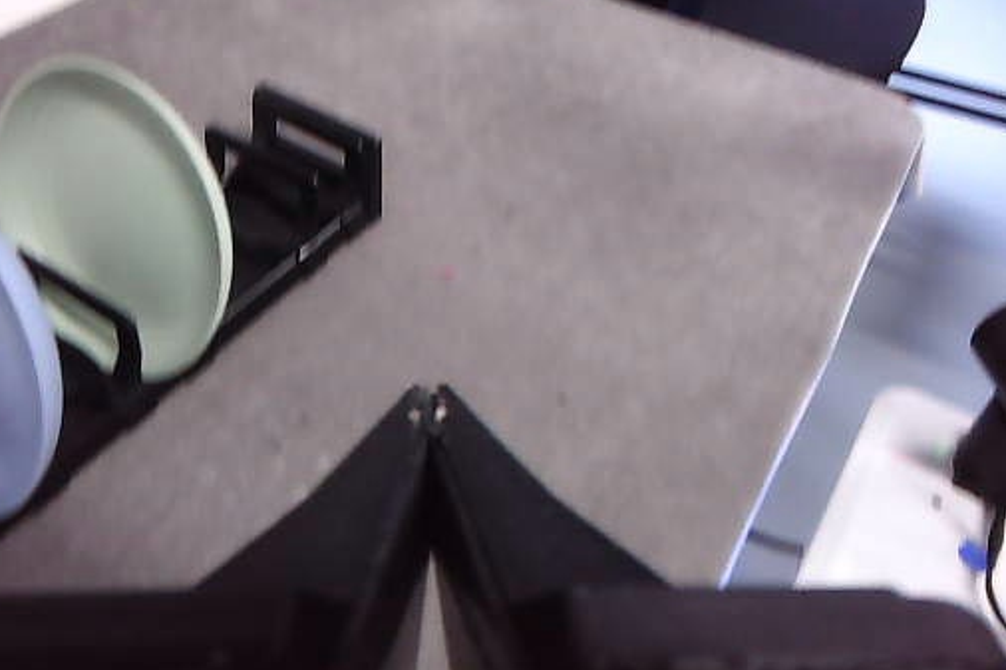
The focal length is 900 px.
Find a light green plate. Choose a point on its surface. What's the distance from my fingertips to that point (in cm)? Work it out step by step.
Where the fingertips would meet: pixel (428, 416), depth ≈ 13.3 cm
Light green plate: pixel (106, 183), depth ≈ 56.7 cm
Forward = object depth - fingertip depth = 56.7 - 13.3 = 43.4 cm
Right of the fingertips ≈ -20.2 cm
Down from the fingertips ≈ -5.8 cm
Straight-line distance = sqrt(forward^2 + right^2 + down^2) = sqrt(43.4^2 + (-20.2)^2 + (-5.8)^2) = 48.2 cm
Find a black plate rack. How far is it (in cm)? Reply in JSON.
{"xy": [305, 177], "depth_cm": 63.0}
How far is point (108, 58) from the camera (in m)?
0.86
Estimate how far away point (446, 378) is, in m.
0.59
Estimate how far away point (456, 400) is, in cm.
13.0
